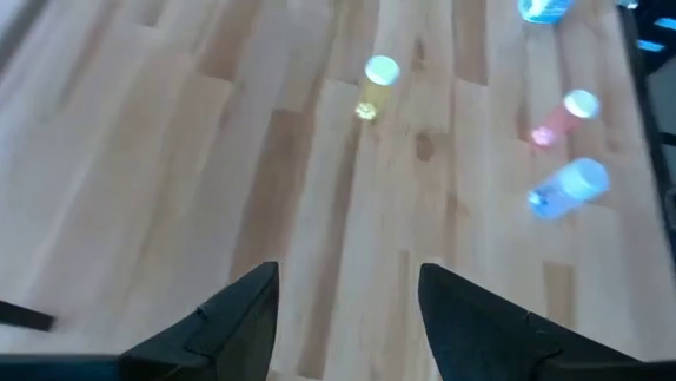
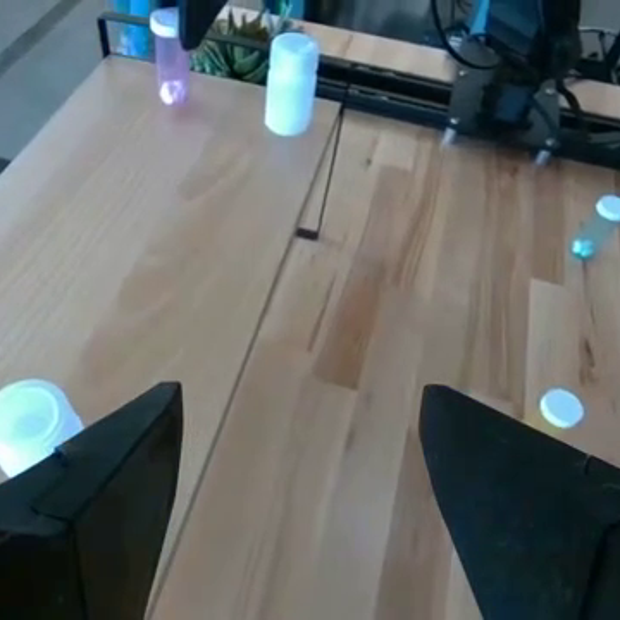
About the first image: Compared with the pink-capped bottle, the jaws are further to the left in the image.
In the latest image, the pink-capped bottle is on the left.
